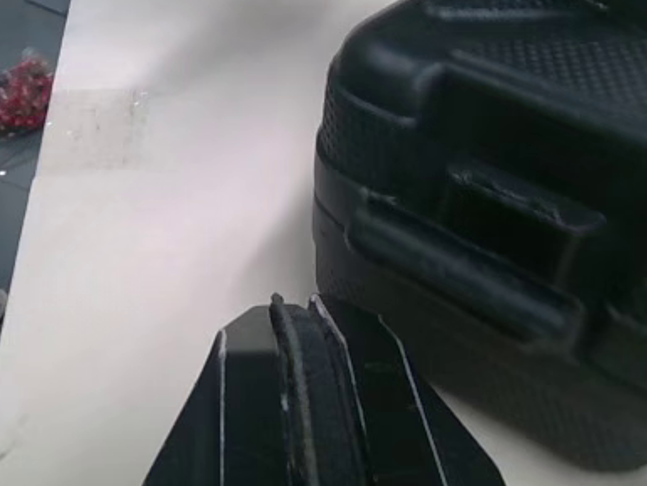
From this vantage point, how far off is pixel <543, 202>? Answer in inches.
3.4 inches.
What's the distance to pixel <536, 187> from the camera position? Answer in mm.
86 millimeters.
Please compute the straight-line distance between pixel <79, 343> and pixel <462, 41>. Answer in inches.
3.5 inches.
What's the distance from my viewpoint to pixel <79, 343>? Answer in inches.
4.9 inches.
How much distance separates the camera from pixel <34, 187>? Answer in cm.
16.2 centimeters.
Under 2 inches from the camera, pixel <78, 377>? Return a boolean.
False
